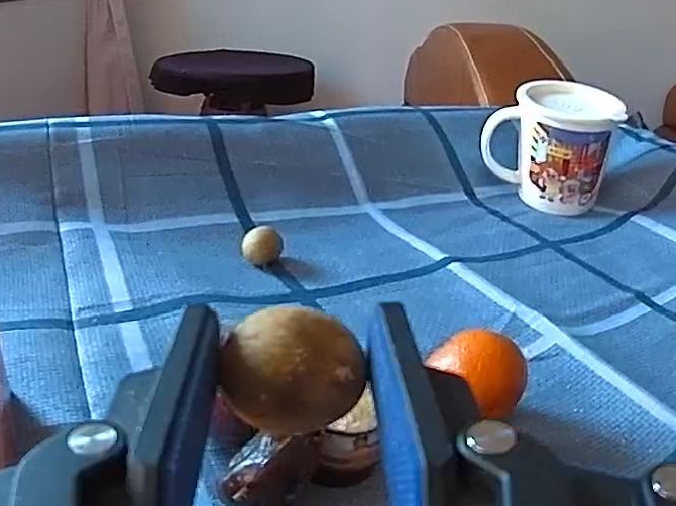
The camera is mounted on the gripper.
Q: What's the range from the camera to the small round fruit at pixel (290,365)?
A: Roughly 11 centimetres from the viewpoint.
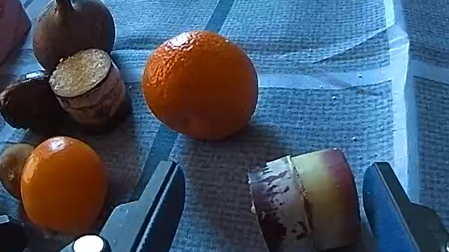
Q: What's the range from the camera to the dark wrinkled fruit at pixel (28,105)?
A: Roughly 17 centimetres from the viewpoint.
